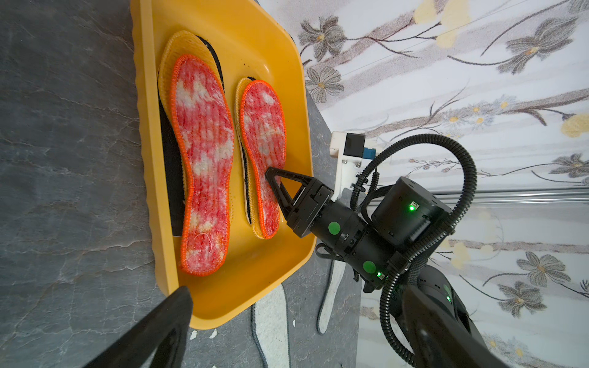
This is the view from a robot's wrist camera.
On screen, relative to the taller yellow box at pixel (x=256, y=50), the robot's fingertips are lower.
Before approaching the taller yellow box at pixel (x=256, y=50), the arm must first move 3 in left and 5 in up.
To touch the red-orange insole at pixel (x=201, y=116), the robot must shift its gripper 4 in left, 2 in up and 7 in forward.
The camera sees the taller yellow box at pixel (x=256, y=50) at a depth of 13 in.
